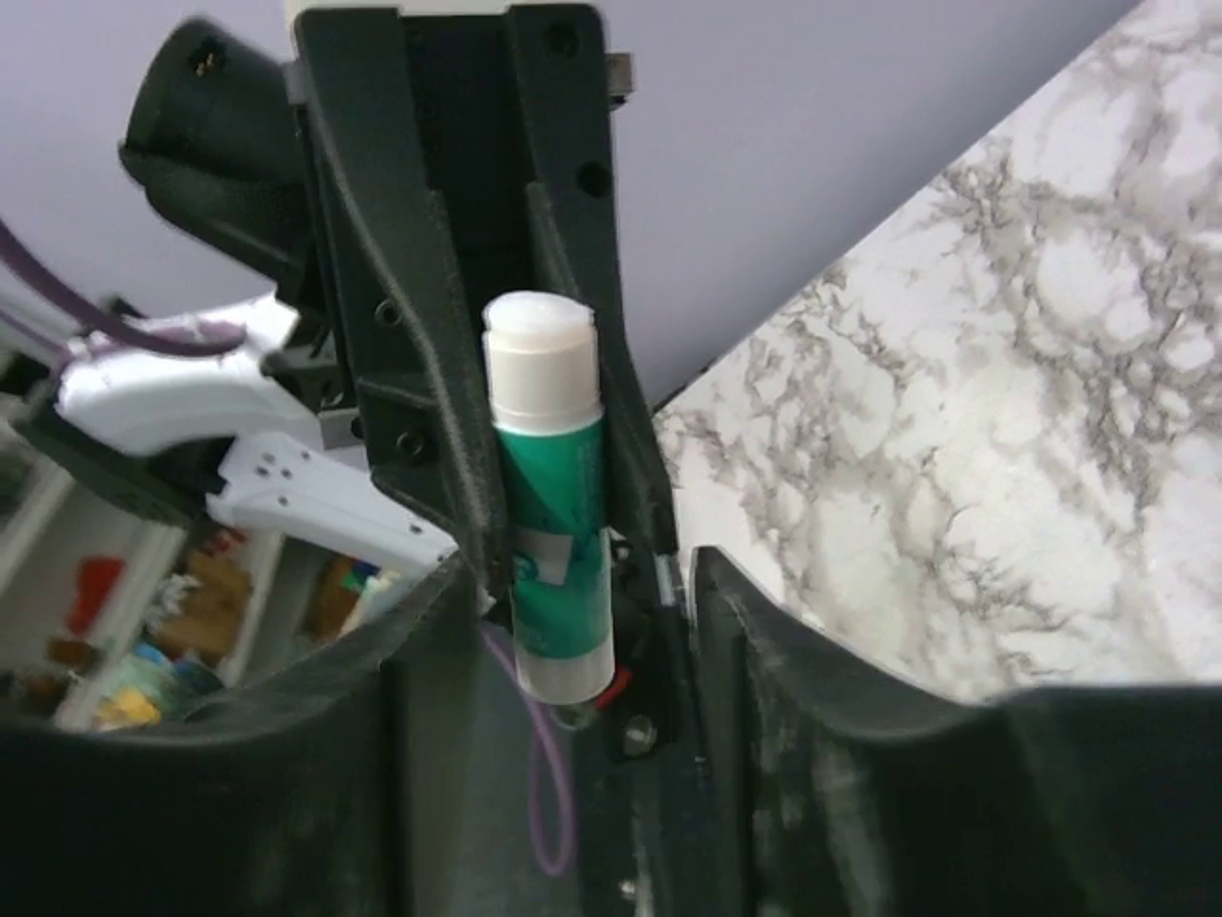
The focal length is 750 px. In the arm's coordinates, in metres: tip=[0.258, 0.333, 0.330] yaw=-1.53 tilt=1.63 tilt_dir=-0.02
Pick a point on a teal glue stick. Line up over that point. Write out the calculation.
Teal glue stick: pixel (541, 339)
Spot straight below the gripper: (1129, 894)
Gap right in the image ≈ 0.034 m (measured parallel to the ground, though from here the point appears left of the landing spot)
Gap up in the image ≈ -0.001 m
Image right, in the arm's axes = (cos(yaw), sin(yaw)) = (cos(-1.53), sin(-1.53)) = (0.041, -0.999)
Image up, in the arm's axes = (-sin(yaw), cos(yaw)) = (0.999, 0.041)
Move = gap right × image right + gap up × image up = 0.034 × (0.041, -0.999) + (-0.001) × (0.999, 0.041) = (0.000, -0.034) m
Goal = tip + move = (0.258, 0.333) + (0.000, -0.034) = (0.258, 0.299) m
Length of the move = √(0.000² + (-0.034)²) = 0.034 m
Lined up before the move (within 0.02 m)? 0.034 ≥ 0.02, so no
